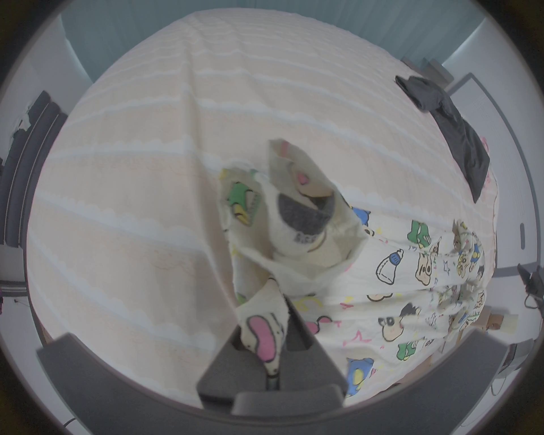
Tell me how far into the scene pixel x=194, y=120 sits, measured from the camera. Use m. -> 0.122
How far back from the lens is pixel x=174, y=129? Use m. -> 0.117
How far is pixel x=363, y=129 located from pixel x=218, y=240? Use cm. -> 21.7
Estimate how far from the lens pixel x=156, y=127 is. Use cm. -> 11.4
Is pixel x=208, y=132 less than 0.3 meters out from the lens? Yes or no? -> Yes.
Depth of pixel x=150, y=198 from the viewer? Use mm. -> 102
